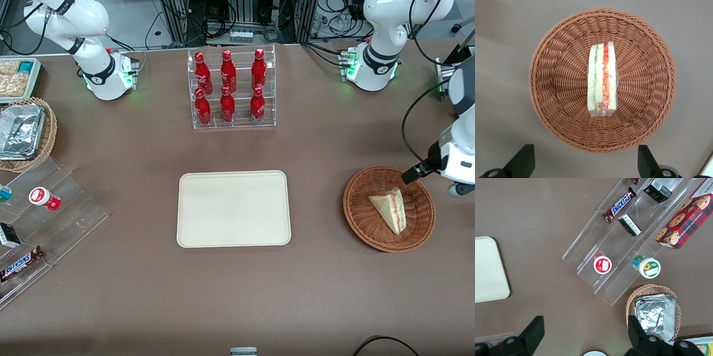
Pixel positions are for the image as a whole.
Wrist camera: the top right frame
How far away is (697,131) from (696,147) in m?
0.043

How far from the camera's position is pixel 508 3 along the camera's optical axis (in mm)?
387

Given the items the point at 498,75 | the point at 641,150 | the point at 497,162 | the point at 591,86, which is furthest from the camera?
the point at 497,162

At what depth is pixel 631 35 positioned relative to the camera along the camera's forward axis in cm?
35.8

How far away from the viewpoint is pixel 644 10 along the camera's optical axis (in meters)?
0.371

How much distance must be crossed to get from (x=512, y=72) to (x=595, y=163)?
11.76 inches

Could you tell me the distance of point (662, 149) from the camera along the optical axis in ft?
1.391

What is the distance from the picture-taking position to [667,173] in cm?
10.0

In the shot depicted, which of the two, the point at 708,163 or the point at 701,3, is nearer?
the point at 701,3

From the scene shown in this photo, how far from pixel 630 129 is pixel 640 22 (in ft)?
0.736

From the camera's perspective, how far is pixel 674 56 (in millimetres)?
383

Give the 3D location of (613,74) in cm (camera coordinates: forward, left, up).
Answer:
(30.7, -3.5, 2.6)

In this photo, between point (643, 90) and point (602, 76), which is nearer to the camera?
point (602, 76)

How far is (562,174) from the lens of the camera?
45.4 centimetres

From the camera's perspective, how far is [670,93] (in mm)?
338

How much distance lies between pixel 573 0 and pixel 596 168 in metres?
0.400

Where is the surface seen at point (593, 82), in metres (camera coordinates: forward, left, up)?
(0.302, 0.001, 0.012)

